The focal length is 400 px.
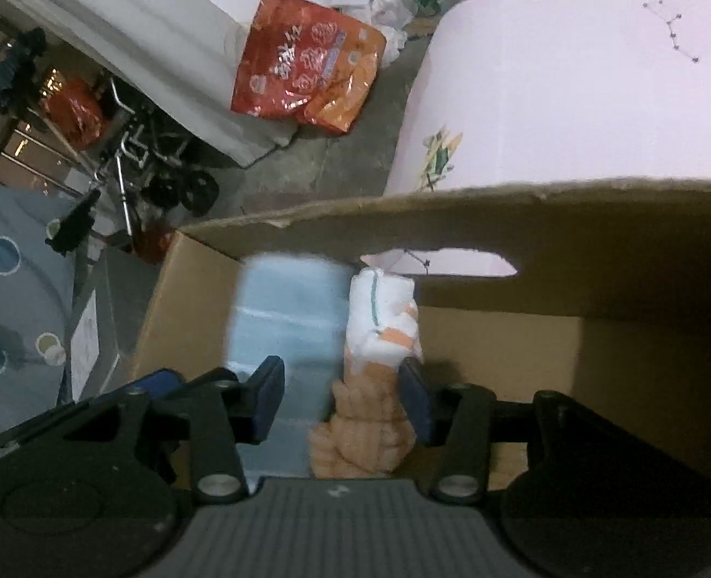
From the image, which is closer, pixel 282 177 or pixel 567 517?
pixel 567 517

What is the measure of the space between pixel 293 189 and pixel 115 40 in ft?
2.51

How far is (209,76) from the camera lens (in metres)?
1.09

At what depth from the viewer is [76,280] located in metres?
1.84

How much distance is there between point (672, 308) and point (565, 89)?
18.4 cm

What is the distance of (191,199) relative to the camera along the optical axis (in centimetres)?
151.0

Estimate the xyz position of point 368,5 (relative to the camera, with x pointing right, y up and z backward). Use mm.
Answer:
(54, 936, -1133)

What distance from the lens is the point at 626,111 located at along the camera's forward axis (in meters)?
0.21

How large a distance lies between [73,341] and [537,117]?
4.087 ft

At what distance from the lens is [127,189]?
1346 millimetres

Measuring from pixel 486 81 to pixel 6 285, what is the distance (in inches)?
87.23

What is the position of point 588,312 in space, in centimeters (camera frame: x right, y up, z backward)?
(11.1, -1.2, -17.3)

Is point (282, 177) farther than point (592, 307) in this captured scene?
Yes

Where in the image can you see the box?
(605, 255)

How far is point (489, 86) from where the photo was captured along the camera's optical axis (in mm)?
291

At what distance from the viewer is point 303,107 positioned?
3.709 feet

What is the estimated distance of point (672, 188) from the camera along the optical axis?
7.8 centimetres

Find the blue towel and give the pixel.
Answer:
(289, 309)

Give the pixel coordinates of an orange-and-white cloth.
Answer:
(379, 347)
